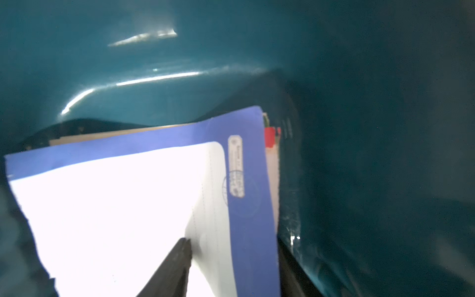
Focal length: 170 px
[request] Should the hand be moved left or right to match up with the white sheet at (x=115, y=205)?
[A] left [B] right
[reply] A
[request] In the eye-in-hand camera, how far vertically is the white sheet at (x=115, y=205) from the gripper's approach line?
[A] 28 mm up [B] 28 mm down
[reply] A
